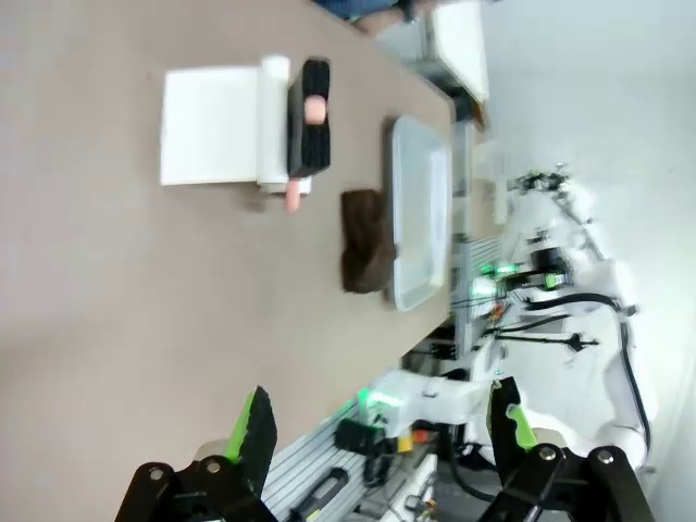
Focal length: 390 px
the depth at the cloth located at 367,241? Measure in centimetres. Number only.

58.0

the depth at the spot at 583,27? Measure in centimetres. Number only.

232.0

the depth at the roller located at 308,117? Measure in centimetres. Number only.

26.4

the depth at the spot at 115,493? Measure in centimetres. Number only.

27.1

the depth at the spot at 539,486? Measure in centimetres. Number only.

7.6

the depth at the spot at 65,16? Measure in centimetres. Number only.

20.6

How far apart are the spot at 583,27 and the cloth located at 367,241 in real space, point to point? Measure in centimetres. Number only.

313.9

